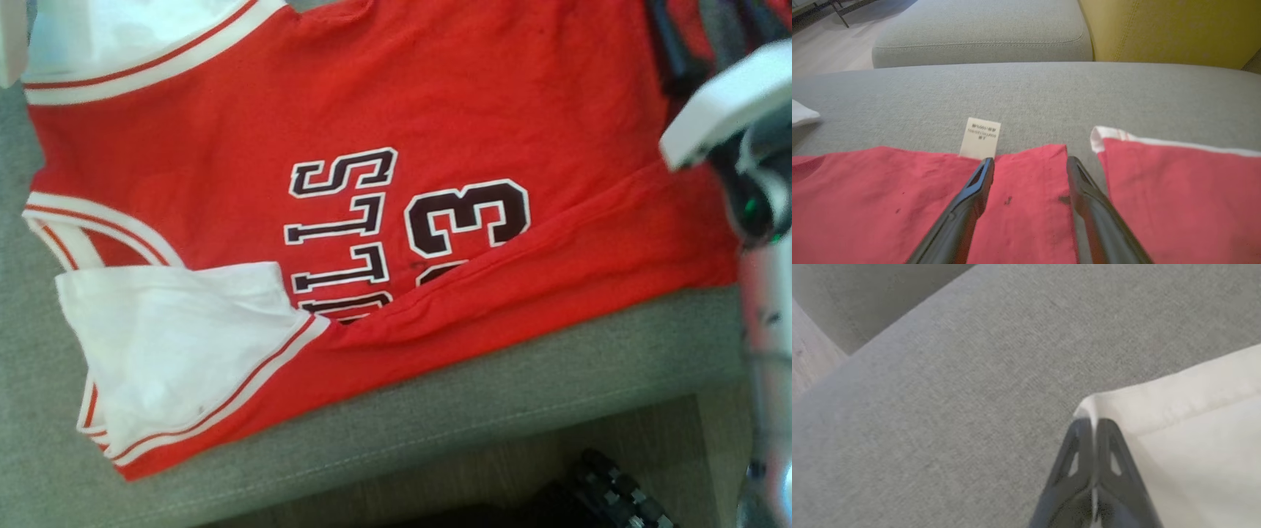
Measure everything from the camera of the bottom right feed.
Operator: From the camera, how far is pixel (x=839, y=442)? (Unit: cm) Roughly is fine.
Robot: 16 cm
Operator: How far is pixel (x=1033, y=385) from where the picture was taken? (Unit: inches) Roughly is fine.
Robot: 6 in
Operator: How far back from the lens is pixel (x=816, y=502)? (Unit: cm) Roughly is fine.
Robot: 16 cm
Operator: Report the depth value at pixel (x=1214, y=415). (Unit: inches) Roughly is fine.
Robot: 5 in
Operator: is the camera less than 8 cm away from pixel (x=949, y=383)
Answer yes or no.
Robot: no
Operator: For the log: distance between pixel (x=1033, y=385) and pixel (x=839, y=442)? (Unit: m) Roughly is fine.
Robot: 0.09 m
